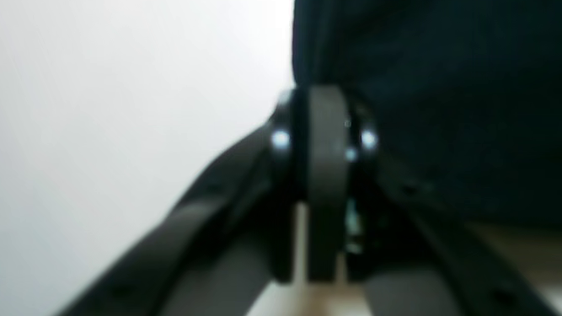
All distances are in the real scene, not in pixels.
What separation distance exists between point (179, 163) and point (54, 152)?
5.5 centimetres

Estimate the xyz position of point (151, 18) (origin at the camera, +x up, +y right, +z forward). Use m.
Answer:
(0.060, -0.055, 0.200)

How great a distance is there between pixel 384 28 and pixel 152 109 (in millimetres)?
100

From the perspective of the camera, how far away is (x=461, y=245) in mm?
72

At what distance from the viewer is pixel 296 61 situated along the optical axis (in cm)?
17.9

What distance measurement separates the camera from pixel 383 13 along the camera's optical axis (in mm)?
172

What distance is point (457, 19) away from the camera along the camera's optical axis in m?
0.17

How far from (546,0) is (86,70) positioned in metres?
0.19

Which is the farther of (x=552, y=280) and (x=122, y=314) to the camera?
(x=552, y=280)

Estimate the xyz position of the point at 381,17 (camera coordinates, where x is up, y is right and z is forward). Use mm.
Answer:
(54, 39, 172)

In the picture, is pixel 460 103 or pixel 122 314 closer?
pixel 122 314

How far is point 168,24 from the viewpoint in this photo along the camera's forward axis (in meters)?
0.20

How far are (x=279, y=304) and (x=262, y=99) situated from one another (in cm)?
8.0

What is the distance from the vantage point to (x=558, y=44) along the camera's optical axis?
0.16 m

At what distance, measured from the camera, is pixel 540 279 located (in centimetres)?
15.3

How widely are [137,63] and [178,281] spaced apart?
0.15m

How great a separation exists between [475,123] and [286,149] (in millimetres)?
95

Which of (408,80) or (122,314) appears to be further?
(408,80)

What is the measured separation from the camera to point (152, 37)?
0.651 feet

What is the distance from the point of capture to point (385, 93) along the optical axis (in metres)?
0.17

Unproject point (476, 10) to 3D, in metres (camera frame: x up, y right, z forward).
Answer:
(0.057, 0.076, 0.171)
